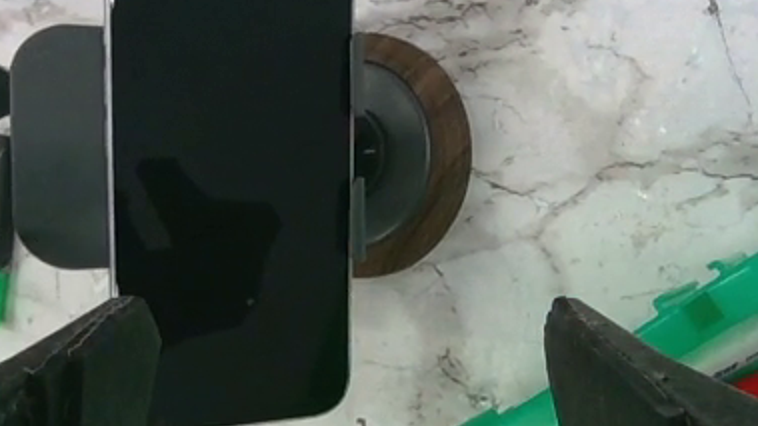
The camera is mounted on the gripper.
Q: the fingertips are the origin. camera axes are x forward, y right, z down. where is the phone, in cm?
A: (7.1, -3.5, -7.6)
